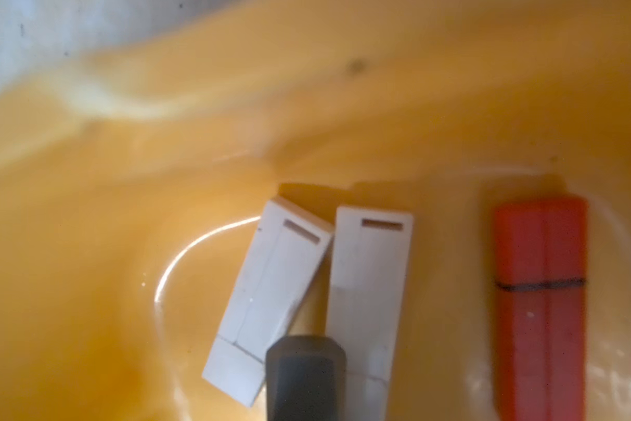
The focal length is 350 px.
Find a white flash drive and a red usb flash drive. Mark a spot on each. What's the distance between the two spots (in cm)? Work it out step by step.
White flash drive: pixel (291, 240), depth ≈ 8.9 cm
Red usb flash drive: pixel (540, 229), depth ≈ 7.4 cm
Offset in the image plane ≈ 5.3 cm
Depth offset = 8.9 − 7.4 = 1.5 cm
Total distance = √(offset in the image plane² + depth offset²) = √(5.3² + 1.5²) = 5.5 cm
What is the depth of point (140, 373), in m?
0.110
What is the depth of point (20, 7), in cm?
10.1
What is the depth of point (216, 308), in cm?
10.7
